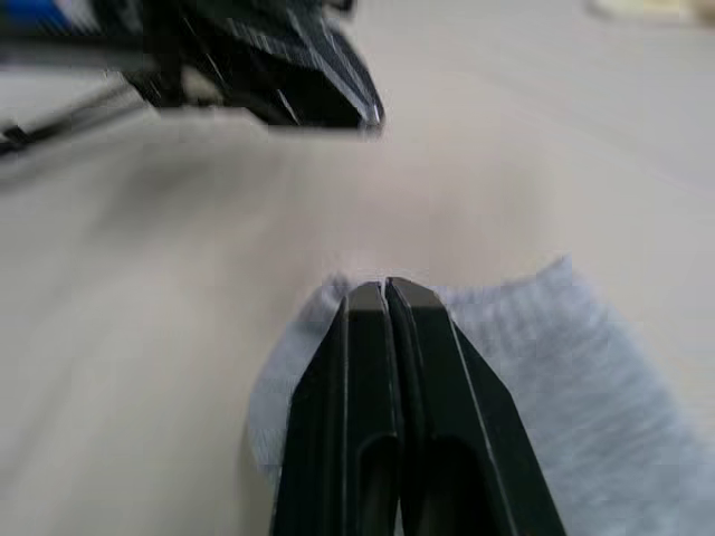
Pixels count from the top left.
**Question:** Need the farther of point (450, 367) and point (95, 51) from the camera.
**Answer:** point (95, 51)

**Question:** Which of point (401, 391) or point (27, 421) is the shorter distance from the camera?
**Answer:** point (401, 391)

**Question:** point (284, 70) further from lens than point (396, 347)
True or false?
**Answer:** True.

